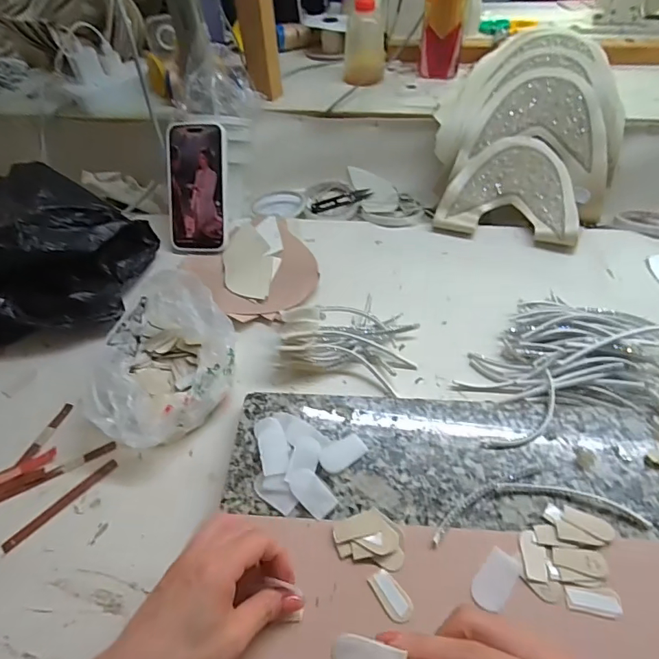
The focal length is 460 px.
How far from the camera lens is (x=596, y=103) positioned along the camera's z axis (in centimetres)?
61.2

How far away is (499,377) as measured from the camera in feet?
1.61

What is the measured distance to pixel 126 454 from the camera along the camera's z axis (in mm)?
457

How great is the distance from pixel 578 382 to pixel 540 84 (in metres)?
0.43

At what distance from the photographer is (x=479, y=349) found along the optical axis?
1.707 feet

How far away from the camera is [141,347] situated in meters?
0.52

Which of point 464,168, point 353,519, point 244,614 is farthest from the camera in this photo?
point 464,168

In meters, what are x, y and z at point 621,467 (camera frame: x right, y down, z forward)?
(0.253, 0.119, 0.401)

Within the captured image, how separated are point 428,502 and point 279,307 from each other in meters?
0.28

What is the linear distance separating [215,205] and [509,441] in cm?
46.4

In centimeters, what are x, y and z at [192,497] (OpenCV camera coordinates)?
(-12.9, 15.8, 43.6)

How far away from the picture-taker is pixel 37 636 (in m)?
0.36

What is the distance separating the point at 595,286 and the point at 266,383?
417 millimetres

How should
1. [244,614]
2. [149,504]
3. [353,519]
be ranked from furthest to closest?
[149,504] → [353,519] → [244,614]

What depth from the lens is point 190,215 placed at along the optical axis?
639mm

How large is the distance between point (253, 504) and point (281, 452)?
4.9cm

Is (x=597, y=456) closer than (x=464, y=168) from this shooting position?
Yes

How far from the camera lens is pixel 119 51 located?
795mm

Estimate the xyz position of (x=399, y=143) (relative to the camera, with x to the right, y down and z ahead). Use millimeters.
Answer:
(107, -283, 706)

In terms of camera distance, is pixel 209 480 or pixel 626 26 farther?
pixel 626 26

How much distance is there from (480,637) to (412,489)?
16.7 cm

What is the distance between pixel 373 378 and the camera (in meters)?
0.50

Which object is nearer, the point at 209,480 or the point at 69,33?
the point at 209,480
